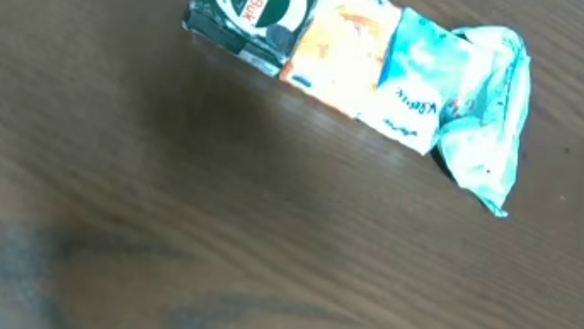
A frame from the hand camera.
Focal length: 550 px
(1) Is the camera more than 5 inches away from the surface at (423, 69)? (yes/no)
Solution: Yes.
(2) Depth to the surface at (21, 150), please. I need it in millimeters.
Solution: Around 260 millimeters.
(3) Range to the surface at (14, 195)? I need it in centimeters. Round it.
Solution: Around 25 centimeters.
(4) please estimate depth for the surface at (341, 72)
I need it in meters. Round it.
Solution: Around 0.32 meters.
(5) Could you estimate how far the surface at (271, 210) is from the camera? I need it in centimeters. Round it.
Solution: Around 30 centimeters.
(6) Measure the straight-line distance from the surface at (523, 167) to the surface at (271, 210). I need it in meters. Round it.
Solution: Around 0.18 meters.
